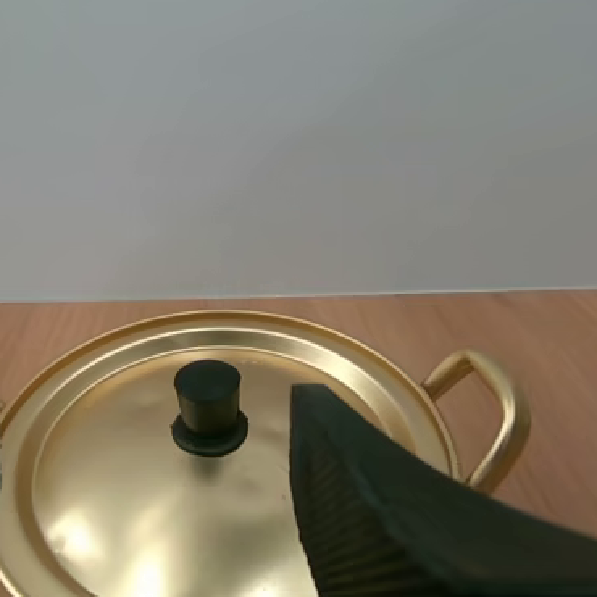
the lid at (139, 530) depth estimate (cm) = 20
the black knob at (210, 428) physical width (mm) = 21
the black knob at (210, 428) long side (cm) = 3
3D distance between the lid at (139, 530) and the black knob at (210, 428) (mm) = 41
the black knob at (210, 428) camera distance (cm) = 22
